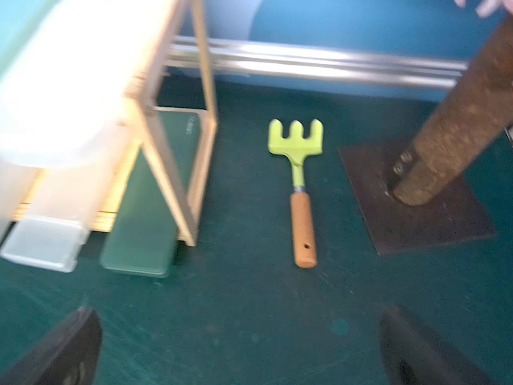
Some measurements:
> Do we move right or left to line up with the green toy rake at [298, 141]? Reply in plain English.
Right, as far as I can tell.
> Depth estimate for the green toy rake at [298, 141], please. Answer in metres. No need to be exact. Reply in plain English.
That's 0.42 m.
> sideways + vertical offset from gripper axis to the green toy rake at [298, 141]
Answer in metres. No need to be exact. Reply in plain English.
You'd move 0.09 m to the right and 0.08 m down.
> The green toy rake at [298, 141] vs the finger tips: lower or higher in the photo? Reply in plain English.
In the photo, the green toy rake at [298, 141] appears higher than the finger tips.
